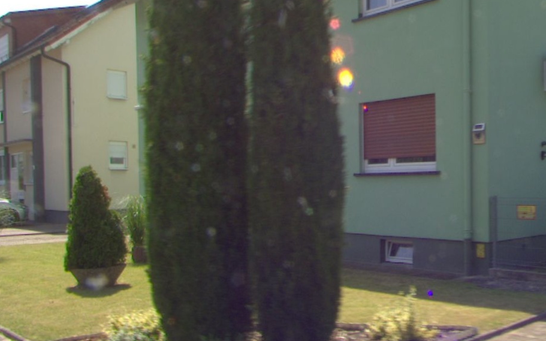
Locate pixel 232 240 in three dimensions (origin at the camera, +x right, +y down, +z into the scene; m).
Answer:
(-0.28, 0.51, 4.52)

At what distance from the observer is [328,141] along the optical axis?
13.8ft

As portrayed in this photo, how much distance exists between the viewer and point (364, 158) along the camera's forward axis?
1080 cm

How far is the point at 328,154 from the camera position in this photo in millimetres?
4198

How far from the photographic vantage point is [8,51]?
100 feet

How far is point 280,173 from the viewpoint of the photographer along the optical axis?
13.6ft

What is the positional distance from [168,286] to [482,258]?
558 cm

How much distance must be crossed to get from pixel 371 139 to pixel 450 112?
1.89m

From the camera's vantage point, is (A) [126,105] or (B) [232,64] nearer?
(B) [232,64]

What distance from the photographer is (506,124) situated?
8.78 meters

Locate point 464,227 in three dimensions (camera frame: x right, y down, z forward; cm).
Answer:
(298, 85, 882)

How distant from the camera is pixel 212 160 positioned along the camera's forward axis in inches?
174

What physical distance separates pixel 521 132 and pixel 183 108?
6.57 metres

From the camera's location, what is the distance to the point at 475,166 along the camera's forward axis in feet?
28.6

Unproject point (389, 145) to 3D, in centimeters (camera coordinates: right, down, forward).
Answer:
(205, -42, 1028)

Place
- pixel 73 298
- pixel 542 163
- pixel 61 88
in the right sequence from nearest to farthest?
pixel 73 298 < pixel 542 163 < pixel 61 88

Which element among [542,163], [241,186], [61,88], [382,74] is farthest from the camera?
[61,88]

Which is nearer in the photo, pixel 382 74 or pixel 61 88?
pixel 382 74

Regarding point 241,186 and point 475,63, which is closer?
point 241,186

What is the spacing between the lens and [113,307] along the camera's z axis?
24.3 feet

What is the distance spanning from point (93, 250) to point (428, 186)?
5.13 meters

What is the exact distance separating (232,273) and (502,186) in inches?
225

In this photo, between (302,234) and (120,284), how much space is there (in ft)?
19.0
